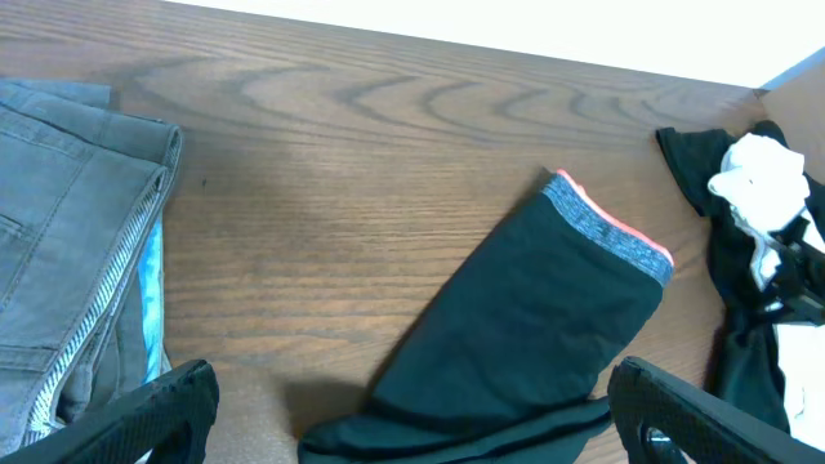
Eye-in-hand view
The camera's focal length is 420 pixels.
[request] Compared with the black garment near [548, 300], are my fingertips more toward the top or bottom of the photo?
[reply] bottom
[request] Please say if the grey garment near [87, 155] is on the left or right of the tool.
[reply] left
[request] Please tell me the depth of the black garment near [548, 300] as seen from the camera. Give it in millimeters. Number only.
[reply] 439
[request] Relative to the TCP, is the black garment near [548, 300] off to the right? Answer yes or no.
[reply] yes
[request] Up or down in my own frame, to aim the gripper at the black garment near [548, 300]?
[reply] down
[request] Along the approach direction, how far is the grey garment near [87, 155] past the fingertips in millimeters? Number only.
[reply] 176
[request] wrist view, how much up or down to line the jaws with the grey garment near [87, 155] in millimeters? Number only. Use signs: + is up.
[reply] +3
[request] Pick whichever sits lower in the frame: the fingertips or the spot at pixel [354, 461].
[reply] the spot at pixel [354, 461]
